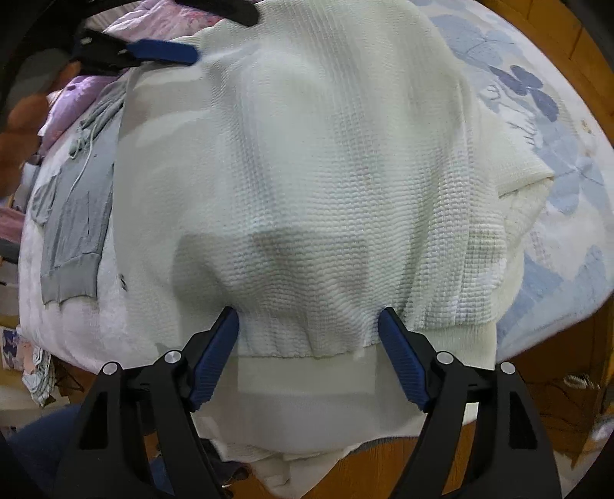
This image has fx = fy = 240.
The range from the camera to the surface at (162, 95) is 0.110 m.
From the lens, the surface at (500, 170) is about 0.094 m away.
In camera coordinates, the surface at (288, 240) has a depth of 0.089 m.
